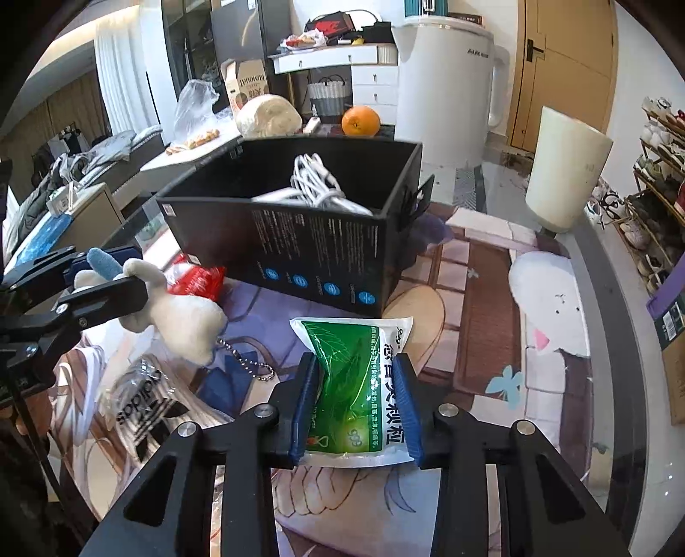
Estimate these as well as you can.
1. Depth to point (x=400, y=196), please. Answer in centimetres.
Roughly 13.4cm.
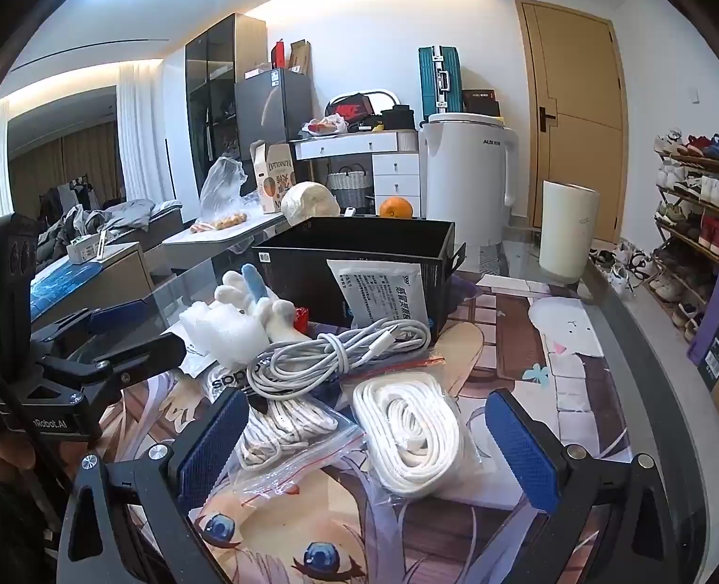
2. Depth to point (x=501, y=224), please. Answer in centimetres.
Roughly 45.6cm.
